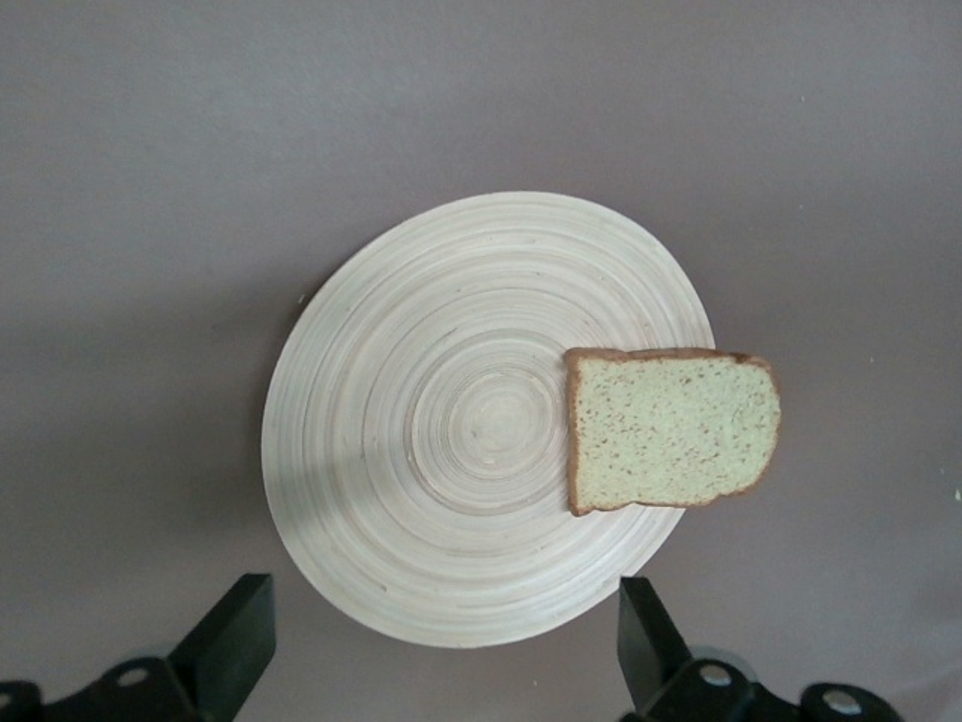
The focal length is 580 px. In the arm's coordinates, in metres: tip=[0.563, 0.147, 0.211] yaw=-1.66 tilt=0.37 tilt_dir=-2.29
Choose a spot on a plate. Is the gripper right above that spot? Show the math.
Plate: pixel (436, 436)
Where the gripper would land: (367, 384)
Offset right in the picture ≈ 0.041 m
Offset up in the picture ≈ -0.043 m
Picture right, in the arm's axes = (cos(yaw), sin(yaw)) = (cos(-1.66), sin(-1.66)) = (-0.089, -0.996)
Picture up, in the arm's axes = (-sin(yaw), cos(yaw)) = (0.996, -0.089)
Move = offset right × picture right + offset up × picture up = 0.041 × (-0.089, -0.996) + (-0.043) × (0.996, -0.089) = (-0.046, -0.037) m
Goal = tip + move = (0.563, 0.147) + (-0.046, -0.037) = (0.517, 0.110) m
Distance to move = √((-0.046)² + (-0.037)²) = 0.059 m
Lined up (within 0.02 m)? 0.059 ≥ 0.02, so no
